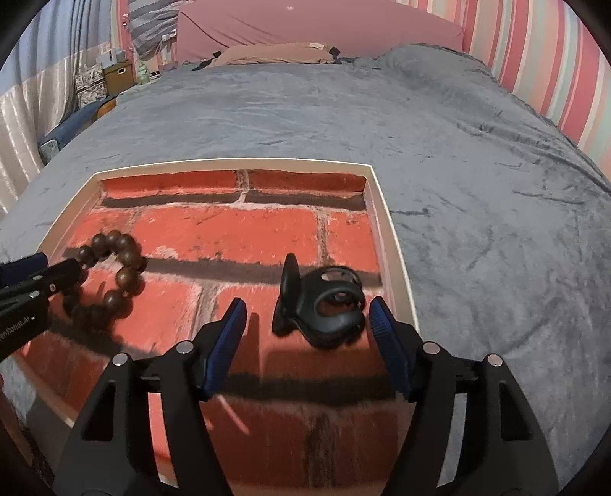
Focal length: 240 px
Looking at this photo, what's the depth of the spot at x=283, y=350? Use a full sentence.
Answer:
Relative to the camera, the spot at x=283, y=350 sits at a depth of 12.7 centimetres.
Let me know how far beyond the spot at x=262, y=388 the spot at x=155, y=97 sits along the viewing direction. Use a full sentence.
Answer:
Compared with the spot at x=262, y=388, the spot at x=155, y=97 is farther from the lens by 43.3 centimetres.
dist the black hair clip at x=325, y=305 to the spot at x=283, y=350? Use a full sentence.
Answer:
Measured point to point, the black hair clip at x=325, y=305 and the spot at x=283, y=350 are 3.9 centimetres apart.
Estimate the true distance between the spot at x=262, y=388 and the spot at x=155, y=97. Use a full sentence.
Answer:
The Euclidean distance from the spot at x=262, y=388 to the spot at x=155, y=97 measures 84.3 centimetres.
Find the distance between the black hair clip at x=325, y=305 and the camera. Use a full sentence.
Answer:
The distance from the camera to the black hair clip at x=325, y=305 is 11.6 centimetres.
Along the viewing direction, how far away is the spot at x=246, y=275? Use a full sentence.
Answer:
Relative to the camera, the spot at x=246, y=275 sits at a depth of 16.0 centimetres.
